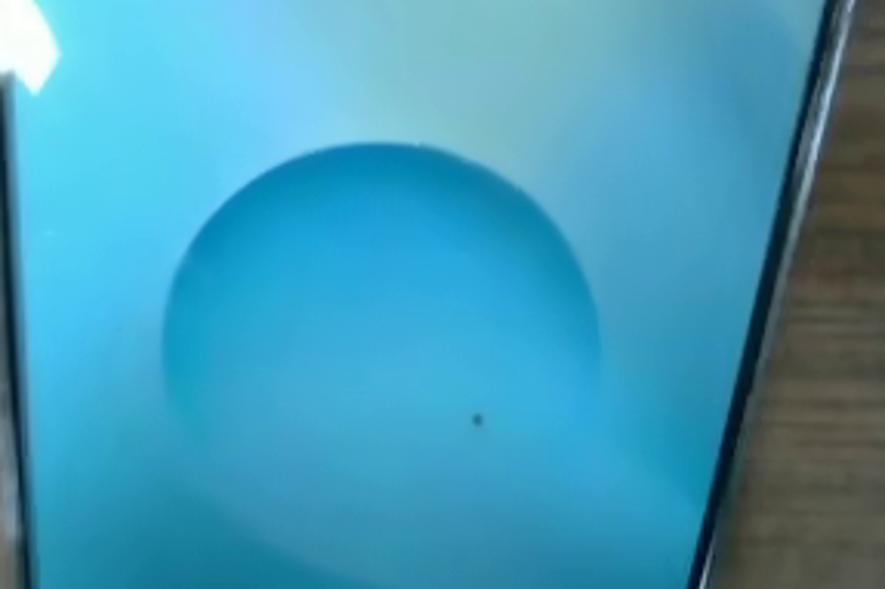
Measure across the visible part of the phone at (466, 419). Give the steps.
Real size ≈ 7.3 cm
Edges: (7, 419), (741, 419)
Apparent size = 741 − 7 = 734 px
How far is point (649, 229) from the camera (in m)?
0.092
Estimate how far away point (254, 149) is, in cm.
8.7
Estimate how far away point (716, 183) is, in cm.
9.1
